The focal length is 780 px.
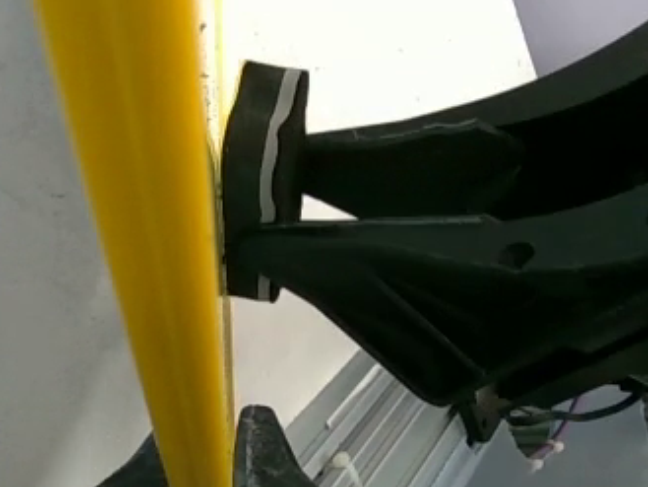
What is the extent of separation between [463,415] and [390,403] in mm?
89

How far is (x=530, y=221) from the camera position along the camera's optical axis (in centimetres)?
19.5

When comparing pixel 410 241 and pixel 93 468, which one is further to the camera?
pixel 93 468

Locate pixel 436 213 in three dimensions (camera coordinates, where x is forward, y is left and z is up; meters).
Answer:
(0.250, -0.035, 0.009)

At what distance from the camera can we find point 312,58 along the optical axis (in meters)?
0.470

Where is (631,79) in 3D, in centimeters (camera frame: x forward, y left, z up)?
(20.6, -7.6, 4.0)

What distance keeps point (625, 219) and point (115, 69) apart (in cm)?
15.1

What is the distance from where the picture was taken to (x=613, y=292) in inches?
7.23

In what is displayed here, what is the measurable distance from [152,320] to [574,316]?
14.7 cm

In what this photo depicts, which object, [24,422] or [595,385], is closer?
[595,385]

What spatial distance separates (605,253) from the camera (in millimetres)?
178

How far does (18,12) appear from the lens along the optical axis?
311mm

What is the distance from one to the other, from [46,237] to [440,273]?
17.0 centimetres

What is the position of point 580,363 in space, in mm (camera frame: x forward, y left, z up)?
(212, -69, -33)

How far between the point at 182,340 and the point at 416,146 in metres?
0.166

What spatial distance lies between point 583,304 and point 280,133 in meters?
0.090

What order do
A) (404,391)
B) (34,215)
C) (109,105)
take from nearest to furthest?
(109,105) < (34,215) < (404,391)

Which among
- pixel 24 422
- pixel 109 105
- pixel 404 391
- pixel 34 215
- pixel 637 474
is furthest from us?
pixel 637 474

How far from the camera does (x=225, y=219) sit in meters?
0.216

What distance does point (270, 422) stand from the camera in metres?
0.128

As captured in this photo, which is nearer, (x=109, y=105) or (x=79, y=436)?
(x=109, y=105)

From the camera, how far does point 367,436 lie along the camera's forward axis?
17.68 inches

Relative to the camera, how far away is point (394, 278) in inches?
8.36
